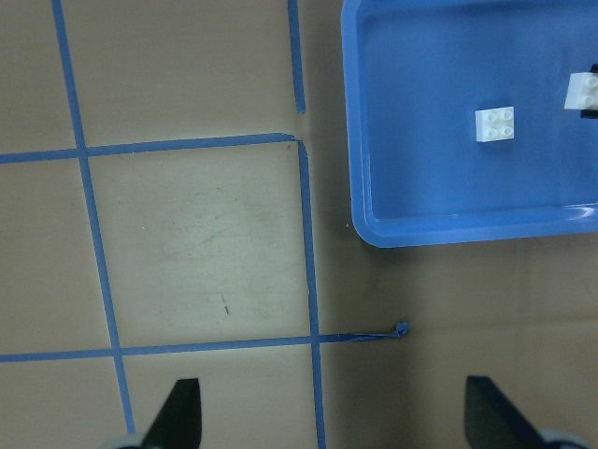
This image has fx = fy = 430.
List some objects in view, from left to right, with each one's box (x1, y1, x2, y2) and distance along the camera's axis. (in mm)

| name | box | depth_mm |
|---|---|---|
| blue plastic tray | [342, 0, 598, 247] | 454 |
| white toy brick | [476, 107, 514, 142] | 445 |

